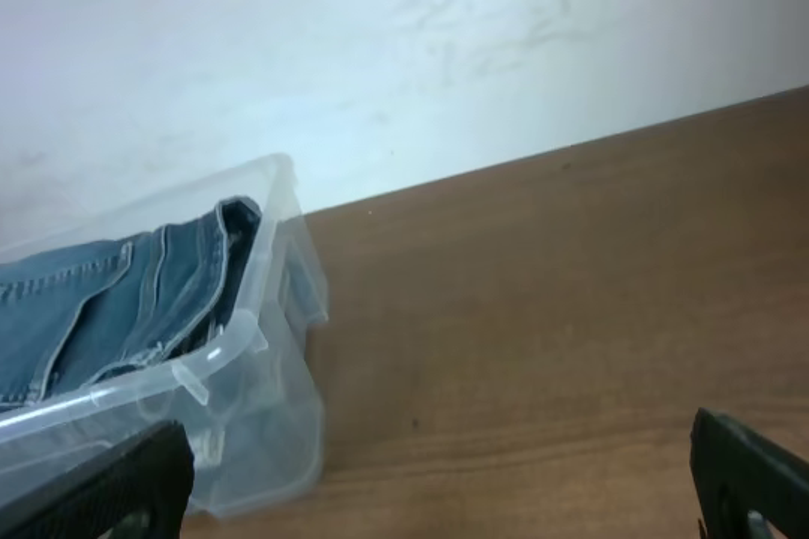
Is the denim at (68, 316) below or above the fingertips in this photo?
Above
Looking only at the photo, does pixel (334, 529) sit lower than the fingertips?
Yes
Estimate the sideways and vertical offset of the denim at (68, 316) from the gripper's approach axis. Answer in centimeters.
Left: 26.3 cm, down: 11.0 cm
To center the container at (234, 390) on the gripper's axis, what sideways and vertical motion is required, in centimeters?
Left: 10.3 cm, down: 10.0 cm
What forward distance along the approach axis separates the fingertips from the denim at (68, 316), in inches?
Roughly 9.3 in
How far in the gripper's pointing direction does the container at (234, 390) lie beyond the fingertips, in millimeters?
Roughly 141 mm
